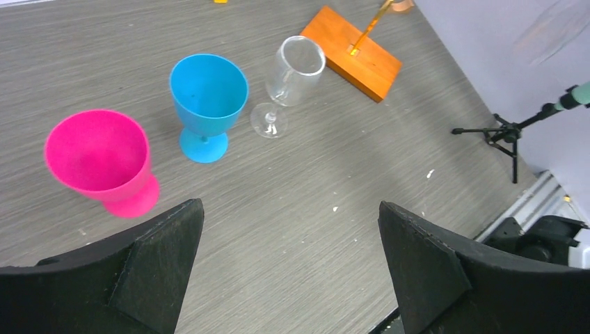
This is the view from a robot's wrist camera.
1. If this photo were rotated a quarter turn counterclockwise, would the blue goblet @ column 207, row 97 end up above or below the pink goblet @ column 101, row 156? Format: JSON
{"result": "above"}
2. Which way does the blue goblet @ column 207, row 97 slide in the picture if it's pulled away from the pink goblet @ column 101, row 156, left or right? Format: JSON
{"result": "right"}
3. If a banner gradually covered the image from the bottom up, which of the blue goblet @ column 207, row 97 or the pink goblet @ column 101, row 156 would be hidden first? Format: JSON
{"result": "the pink goblet"}
